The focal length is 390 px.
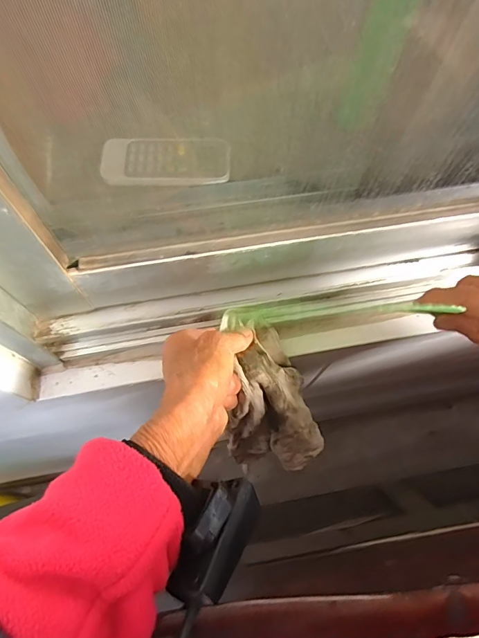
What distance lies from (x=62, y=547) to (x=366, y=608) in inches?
5.98

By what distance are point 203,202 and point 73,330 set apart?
186 millimetres

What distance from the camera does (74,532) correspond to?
0.191 m

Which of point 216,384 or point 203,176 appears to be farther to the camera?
point 203,176

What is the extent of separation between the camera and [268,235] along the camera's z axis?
1.042ft

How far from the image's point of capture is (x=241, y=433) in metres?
0.401

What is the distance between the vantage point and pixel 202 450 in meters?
0.255

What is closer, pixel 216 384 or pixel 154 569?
pixel 154 569

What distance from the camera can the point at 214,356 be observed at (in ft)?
0.907

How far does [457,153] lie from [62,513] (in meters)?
0.327

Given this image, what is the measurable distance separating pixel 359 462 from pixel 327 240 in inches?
41.82

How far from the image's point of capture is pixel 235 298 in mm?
379

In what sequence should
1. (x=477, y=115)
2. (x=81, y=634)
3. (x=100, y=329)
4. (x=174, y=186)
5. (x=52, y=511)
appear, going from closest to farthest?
(x=81, y=634) → (x=52, y=511) → (x=477, y=115) → (x=100, y=329) → (x=174, y=186)

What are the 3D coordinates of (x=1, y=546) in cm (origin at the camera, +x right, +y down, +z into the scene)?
(-11.2, 10.6, 18.5)

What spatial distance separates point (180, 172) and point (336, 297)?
0.206 metres

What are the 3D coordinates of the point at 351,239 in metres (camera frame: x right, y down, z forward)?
(0.096, -0.068, 0.338)

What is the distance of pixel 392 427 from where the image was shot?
125.8cm

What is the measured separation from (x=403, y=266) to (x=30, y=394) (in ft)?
1.224

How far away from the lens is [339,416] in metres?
1.237

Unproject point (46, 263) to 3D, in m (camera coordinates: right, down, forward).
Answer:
(-0.138, -0.039, 0.283)

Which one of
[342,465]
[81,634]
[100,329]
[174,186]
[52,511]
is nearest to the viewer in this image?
[81,634]

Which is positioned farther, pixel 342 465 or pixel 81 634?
pixel 342 465

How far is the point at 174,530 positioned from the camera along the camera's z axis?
20.9 centimetres
